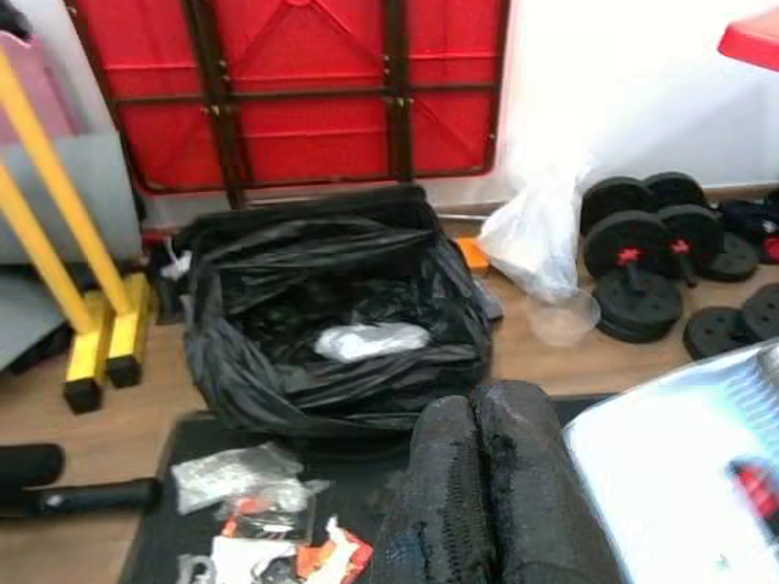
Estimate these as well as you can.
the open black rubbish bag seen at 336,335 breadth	503 mm
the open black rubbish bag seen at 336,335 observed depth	1039 mm
